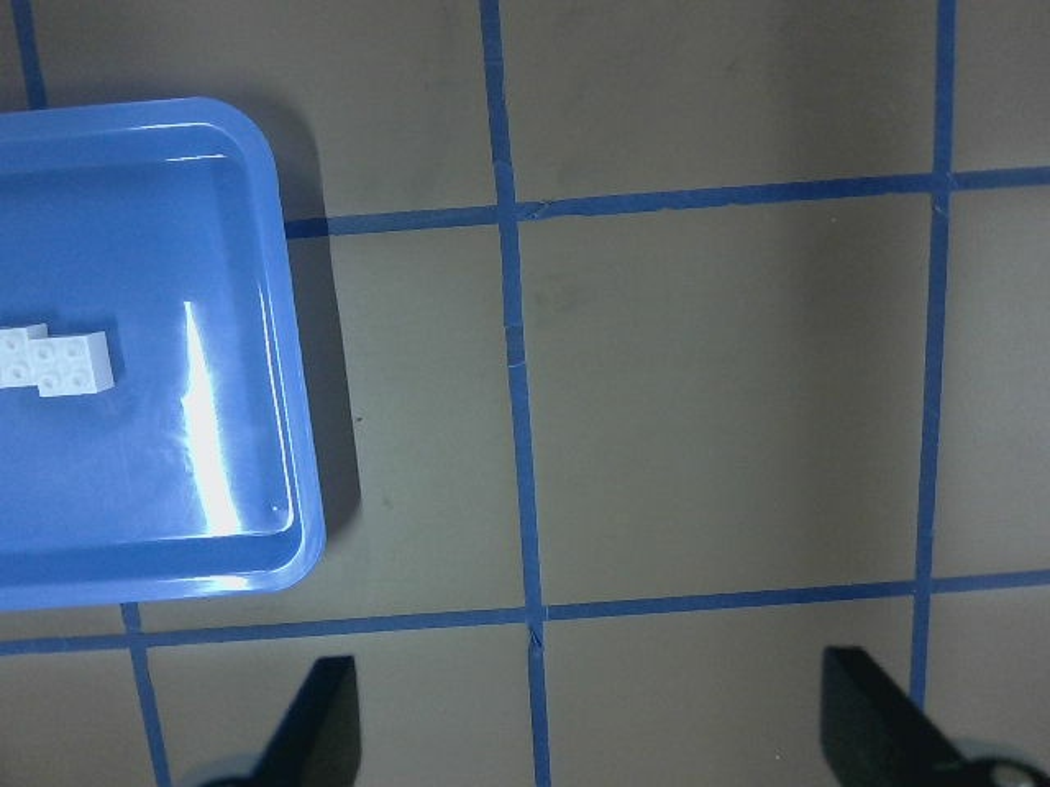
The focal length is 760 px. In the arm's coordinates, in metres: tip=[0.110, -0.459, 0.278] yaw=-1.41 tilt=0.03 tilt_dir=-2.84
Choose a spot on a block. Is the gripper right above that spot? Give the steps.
Block: pixel (17, 373)
Spot straight below the gripper: (547, 422)
Gap right in the image ≈ -0.287 m
Gap up in the image ≈ 0.040 m
Image right, in the arm's axes = (cos(yaw), sin(yaw)) = (cos(-1.41), sin(-1.41)) = (0.160, -0.987)
Image up, in the arm's axes = (-sin(yaw), cos(yaw)) = (0.987, 0.160)
Move = gap right · image right + gap up · image up = -0.287 · (0.160, -0.987) + 0.040 · (0.987, 0.160) = (-0.006, 0.290) m
New position = tip + move = (0.110, -0.459) + (-0.006, 0.290) = (0.104, -0.169) m
Distance to move = √((-0.006)² + 0.290²) = 0.290 m
Lined up (within 0.02 m)? 0.290 ≥ 0.02, so no
